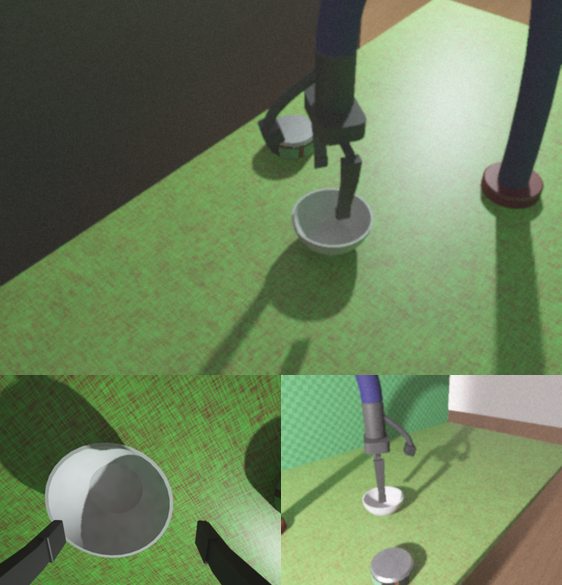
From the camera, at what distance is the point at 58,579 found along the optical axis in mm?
236

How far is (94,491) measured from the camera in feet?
0.612

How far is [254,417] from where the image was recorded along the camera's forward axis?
165mm

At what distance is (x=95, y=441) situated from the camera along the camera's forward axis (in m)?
0.173

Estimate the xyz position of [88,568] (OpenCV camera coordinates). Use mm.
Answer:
(-73, 124, 229)

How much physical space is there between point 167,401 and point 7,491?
8.14 inches

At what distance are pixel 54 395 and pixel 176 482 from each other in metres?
0.156

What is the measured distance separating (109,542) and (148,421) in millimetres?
135

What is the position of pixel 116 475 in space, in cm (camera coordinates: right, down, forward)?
(-2.7, -0.5, 18.1)

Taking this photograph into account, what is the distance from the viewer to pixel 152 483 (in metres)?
0.172

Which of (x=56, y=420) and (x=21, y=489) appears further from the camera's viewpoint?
(x=21, y=489)

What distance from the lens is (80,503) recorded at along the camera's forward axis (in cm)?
18.0

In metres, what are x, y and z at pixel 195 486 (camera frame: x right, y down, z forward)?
(0.063, 0.007, 0.190)

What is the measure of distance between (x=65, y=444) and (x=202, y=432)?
14.5 cm

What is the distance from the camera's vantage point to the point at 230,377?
0.154 meters

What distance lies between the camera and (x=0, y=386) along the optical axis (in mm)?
156

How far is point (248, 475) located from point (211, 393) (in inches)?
3.87

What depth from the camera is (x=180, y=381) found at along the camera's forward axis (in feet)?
0.509

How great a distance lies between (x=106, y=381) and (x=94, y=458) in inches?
2.91
